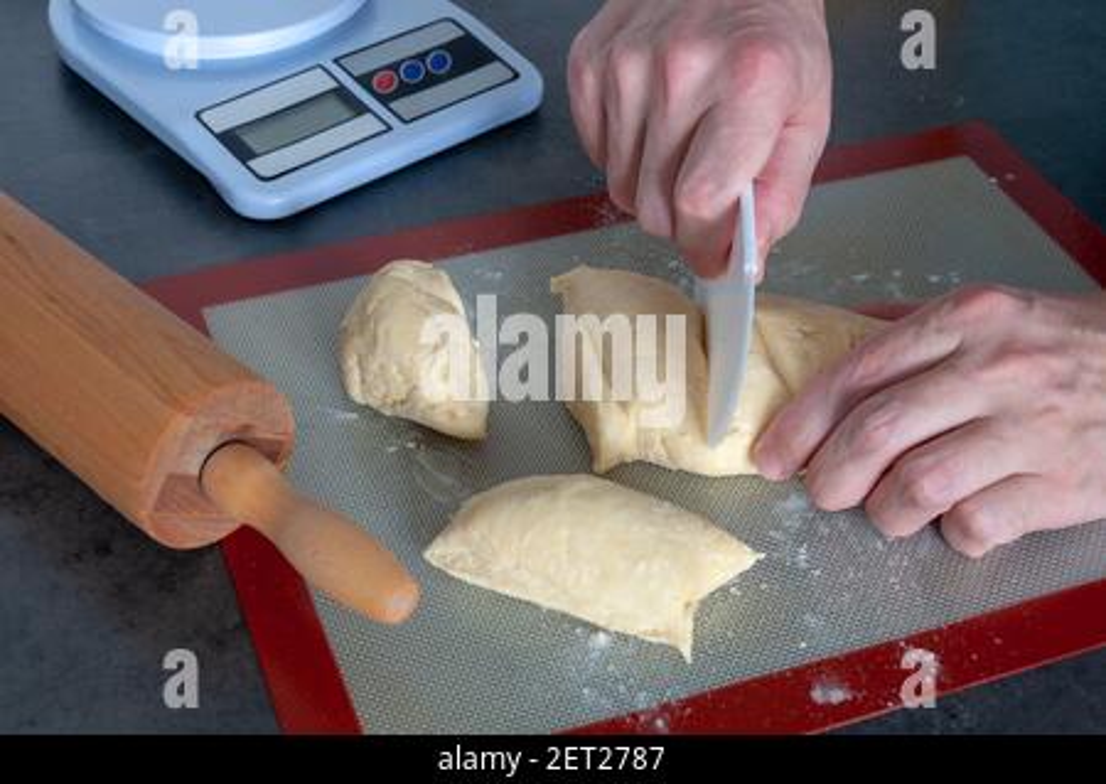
Which one is closer to the lens, the scale control panel at (347,116) or the rolling pin handle, in this image? Reply in plain English. Answer: It looks like the rolling pin handle is nearer.
How far into the scene is the white plastic knife, counting from the camera? Report lengths in cm. Reply in plain English. Answer: It's about 85.1 cm away.
Please determine how far apart the white plastic knife at (731,320) and the scale control panel at (347,116) are. Report lengths in cm. Reply in plain English. Answer: About 27.3 cm.
What's the length of the vector from the rolling pin handle at (310,534) to the cut dough piece at (593,554)? Report lengths in cm. Reply in plain English. Answer: ~11.4 cm
Work out how far the scale display screen is from the camera's viewpoint. Report lengths in cm. Reply in plain English. Answer: Depth: 103.2 cm.
How far away does the cut dough piece at (593,554) sit from the point where this was shot? Report lengths in cm. Reply in plain English. Answer: Its depth is about 84.0 cm.
Point (733,453) or point (224,87): which one is nearer the camera? Reply in plain English. Answer: Point (733,453) is closest.
